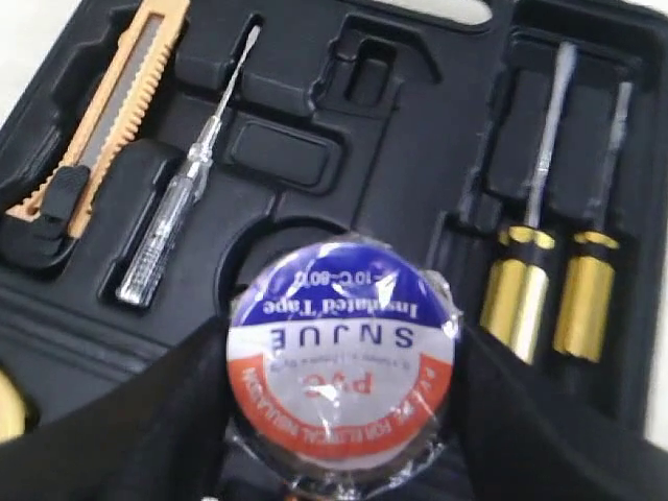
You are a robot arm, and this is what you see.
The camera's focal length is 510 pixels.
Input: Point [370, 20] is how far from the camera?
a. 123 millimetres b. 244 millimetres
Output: b. 244 millimetres
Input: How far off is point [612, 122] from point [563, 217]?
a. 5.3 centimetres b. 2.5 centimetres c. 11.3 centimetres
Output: a. 5.3 centimetres
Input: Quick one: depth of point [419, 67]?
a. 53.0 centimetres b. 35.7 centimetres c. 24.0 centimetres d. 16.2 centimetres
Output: c. 24.0 centimetres
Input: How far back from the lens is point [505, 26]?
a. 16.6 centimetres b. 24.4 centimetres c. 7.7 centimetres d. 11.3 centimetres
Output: b. 24.4 centimetres
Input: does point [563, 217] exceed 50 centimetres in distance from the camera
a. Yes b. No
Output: b. No
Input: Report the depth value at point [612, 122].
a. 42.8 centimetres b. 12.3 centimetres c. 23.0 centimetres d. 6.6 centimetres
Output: c. 23.0 centimetres
